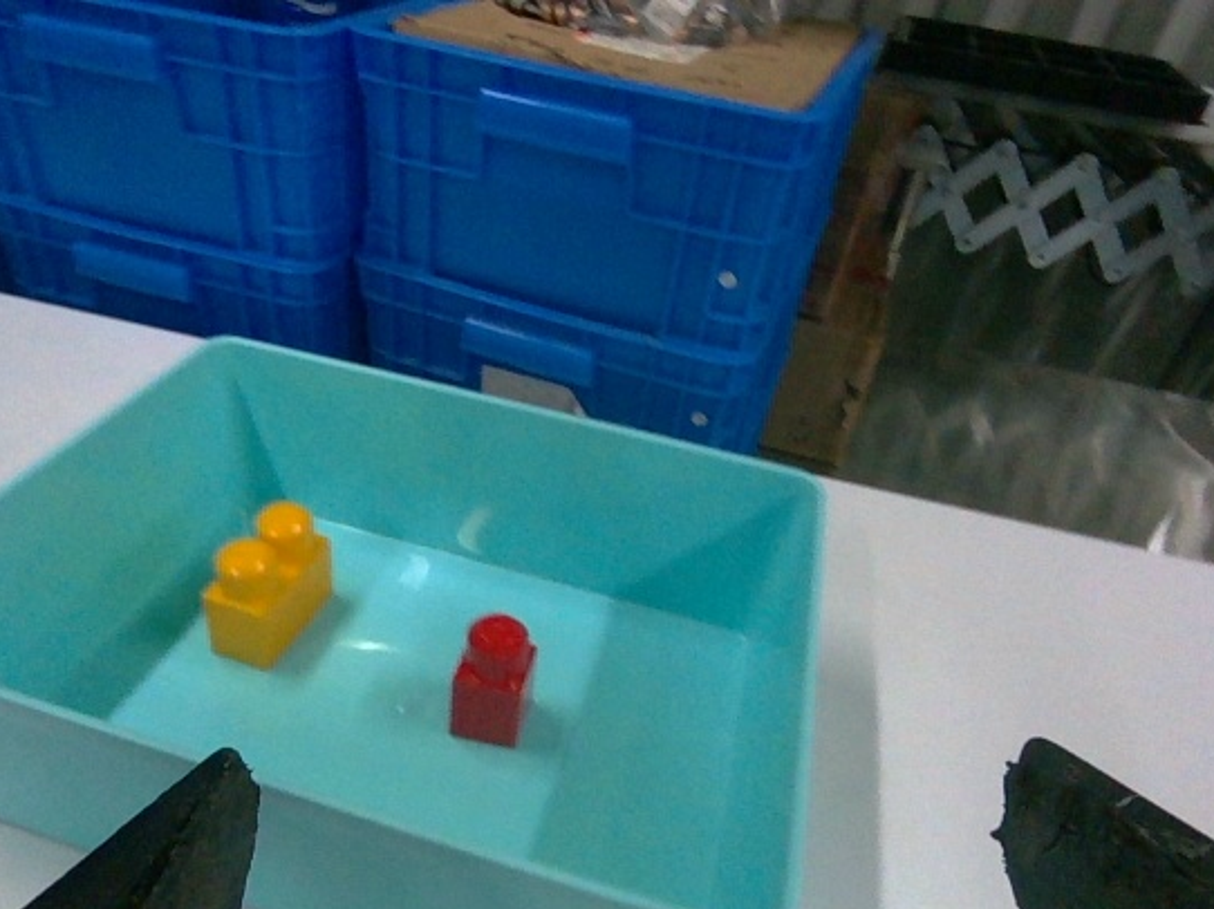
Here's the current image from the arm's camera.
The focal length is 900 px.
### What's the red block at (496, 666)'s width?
3.1 centimeters

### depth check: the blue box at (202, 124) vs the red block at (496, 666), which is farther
the blue box

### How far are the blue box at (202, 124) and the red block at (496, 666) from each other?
47.7 centimeters

